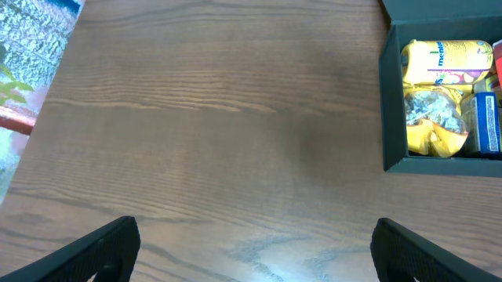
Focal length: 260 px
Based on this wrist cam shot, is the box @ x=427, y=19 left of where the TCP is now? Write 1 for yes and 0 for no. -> 0
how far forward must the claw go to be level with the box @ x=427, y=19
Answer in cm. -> 28.1
